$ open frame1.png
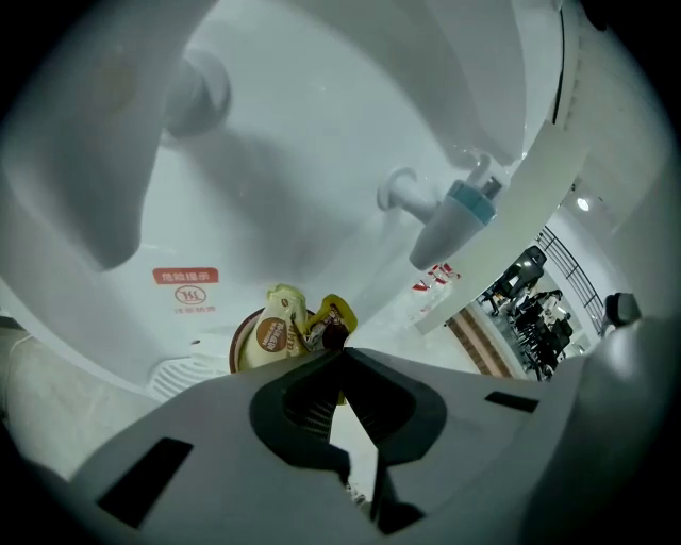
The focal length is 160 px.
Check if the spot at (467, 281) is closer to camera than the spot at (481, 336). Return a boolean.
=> True
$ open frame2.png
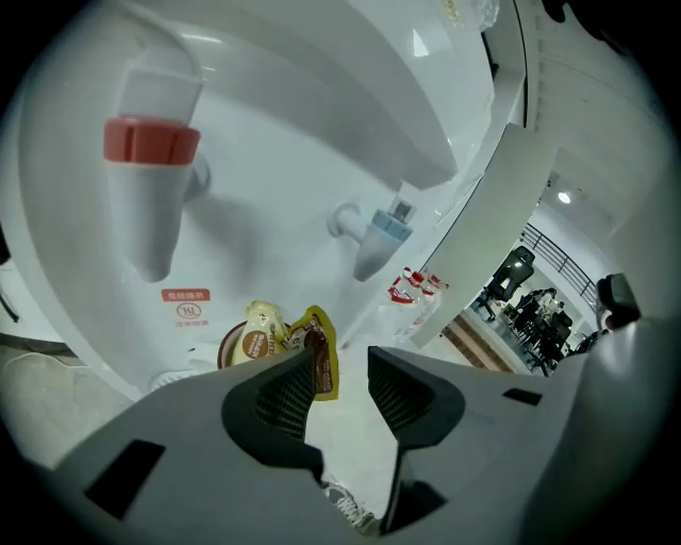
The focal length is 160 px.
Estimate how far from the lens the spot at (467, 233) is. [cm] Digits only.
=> 96
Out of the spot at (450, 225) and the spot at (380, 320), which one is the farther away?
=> spot at (450, 225)
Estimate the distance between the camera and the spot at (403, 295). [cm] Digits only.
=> 56
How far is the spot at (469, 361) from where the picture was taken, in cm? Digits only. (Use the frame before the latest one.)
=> 129
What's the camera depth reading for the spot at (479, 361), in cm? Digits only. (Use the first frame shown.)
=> 127
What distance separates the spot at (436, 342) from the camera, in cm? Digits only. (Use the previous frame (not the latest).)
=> 122
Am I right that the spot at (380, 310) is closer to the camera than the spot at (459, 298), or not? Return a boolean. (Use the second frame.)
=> True
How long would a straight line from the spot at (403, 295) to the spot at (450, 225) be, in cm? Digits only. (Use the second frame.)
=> 88
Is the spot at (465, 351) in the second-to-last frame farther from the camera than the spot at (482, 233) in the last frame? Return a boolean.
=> True
